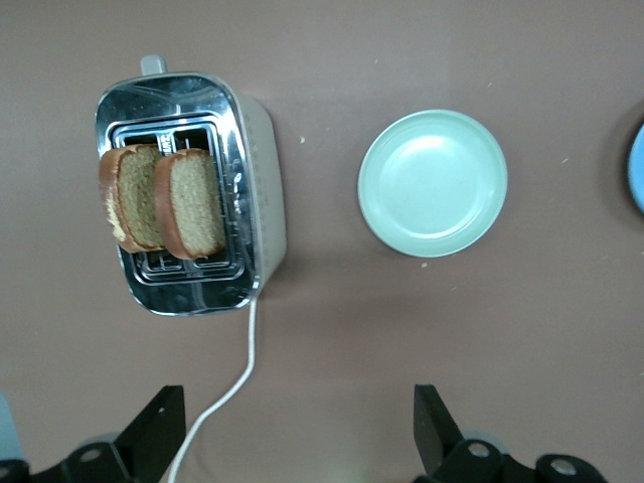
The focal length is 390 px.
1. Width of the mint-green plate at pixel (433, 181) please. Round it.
Approx. 20 cm.
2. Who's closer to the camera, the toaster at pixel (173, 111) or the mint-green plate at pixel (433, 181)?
The toaster.
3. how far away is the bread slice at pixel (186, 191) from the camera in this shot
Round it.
Approx. 37 cm.
